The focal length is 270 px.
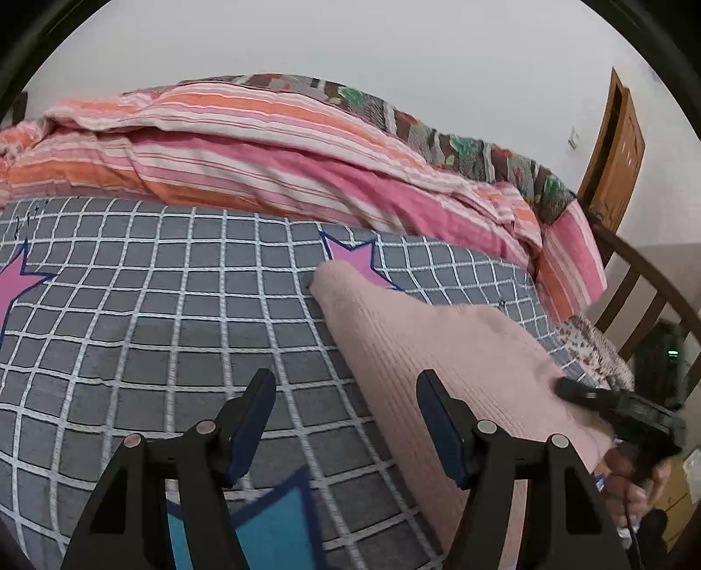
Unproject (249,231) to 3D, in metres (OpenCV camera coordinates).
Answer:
(-0.121, -0.091, 0.313)

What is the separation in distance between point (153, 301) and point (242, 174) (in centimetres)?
20.4

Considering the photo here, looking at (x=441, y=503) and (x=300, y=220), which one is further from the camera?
(x=300, y=220)

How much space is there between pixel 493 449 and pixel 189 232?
0.340m

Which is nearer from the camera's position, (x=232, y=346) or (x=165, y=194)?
(x=232, y=346)

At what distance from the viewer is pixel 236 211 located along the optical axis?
31.9 cm

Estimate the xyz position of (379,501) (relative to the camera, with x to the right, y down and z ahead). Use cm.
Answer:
(2.0, 11.9, 13.1)

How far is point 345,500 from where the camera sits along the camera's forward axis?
127 millimetres

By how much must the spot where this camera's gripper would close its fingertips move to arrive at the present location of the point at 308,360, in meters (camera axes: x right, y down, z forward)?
(-0.032, 0.011, 0.092)

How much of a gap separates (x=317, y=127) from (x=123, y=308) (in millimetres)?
334

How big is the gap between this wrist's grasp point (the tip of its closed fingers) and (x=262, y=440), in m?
0.073

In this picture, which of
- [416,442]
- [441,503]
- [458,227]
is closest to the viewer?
[441,503]

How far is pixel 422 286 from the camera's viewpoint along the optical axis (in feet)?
1.229

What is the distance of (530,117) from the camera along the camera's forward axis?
568mm

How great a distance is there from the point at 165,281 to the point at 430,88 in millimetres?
666

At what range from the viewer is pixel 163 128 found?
237mm

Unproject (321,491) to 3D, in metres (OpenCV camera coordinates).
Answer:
(-0.015, 0.107, 0.129)

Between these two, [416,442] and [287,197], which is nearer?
[416,442]

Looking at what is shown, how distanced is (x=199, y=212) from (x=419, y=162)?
1.278 ft

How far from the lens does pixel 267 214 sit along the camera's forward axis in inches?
13.88

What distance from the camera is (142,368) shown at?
149 mm

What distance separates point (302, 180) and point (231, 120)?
135 millimetres

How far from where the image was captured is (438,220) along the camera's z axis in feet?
1.381

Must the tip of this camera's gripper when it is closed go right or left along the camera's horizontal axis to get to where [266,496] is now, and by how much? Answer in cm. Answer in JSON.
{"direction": "left", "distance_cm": 4.3}

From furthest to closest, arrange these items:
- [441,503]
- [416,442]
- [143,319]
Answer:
1. [143,319]
2. [416,442]
3. [441,503]

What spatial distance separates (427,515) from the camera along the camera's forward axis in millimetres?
121

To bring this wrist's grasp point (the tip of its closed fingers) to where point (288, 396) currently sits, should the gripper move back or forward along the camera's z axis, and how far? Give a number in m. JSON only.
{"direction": "forward", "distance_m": 0.053}
